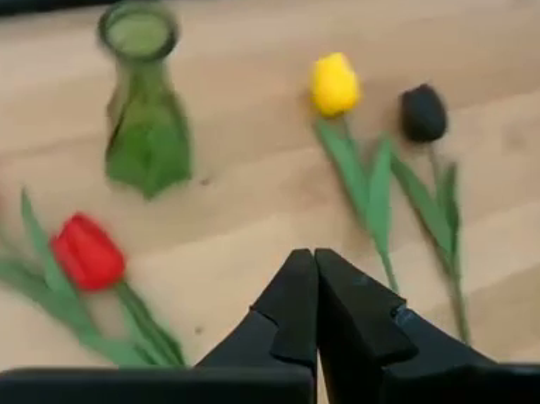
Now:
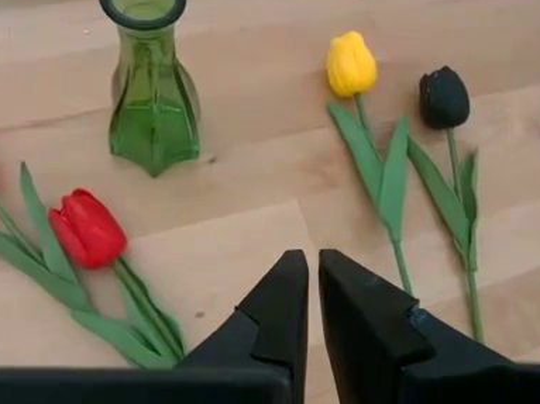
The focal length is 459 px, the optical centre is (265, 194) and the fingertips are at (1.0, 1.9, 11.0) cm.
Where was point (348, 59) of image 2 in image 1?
[332, 80]
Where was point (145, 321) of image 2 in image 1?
[146, 339]
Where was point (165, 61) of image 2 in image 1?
[159, 90]
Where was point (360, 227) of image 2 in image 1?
[349, 239]
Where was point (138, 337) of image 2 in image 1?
[140, 354]
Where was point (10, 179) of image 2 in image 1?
[11, 206]
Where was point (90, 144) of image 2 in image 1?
[87, 169]
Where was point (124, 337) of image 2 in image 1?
[127, 354]
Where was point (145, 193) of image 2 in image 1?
[142, 216]
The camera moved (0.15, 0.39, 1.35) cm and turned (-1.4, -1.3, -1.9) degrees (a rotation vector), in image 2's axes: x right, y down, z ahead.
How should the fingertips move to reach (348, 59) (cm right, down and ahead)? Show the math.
In image 1: (332, 80)
Lens distortion: small
With the camera's turn undone = (332, 80) rotated by (1.4, 1.3, 1.9) degrees = (347, 70)
Disparity in y = 70 - 59 = 11 px
Pixels from centre = 70 - 194 = -124 px
Depth = (focal length * move down - pixels from centre * move ahead) / disparity = (459 * 0.39 - (-124) * 1.35) / 11 = (179.01 - (-167.4)) / 11 = 346.41 / 11 = 31.5 cm
Right of the camera = (x - centre x) * depth / focal length = (348 - 265) * 31.5 / 459 = 5.7 cm
Down from the camera = (y - centre y) * depth / focal length = (59 - 194) * 31.5 / 459 = -9.3 cm
Offset = (right, down, depth) - fingertips = (5.7, -9.3, 31.5) - (1.0, 1.9, 11.0) = (4.7, -11.2, 20.5) cm
Between the fingers? no
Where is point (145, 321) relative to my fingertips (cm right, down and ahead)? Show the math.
In image 1: (146, 339)
Lens distortion: small
With the camera's turn undone = (146, 339) rotated by (1.4, 1.3, 1.9) degrees = (153, 322)
Disparity in x = 153 - 145 = 8 px, too small to triangulate
Estimated depth ~ 26.1 cm
Right of the camera = (x - centre x) * depth / focal length = (145 - 265) * 26.1 / 459 = -6.8 cm
Down from the camera = (y - centre y) * depth / focal length = (321 - 194) * 26.1 / 459 = 7.2 cm
Offset = (right, down, depth) - fingertips = (-6.8, 7.2, 26.1) - (1.0, 1.9, 11.0) = (-7.8, 5.3, 15.1) cm
Between the fingers? no
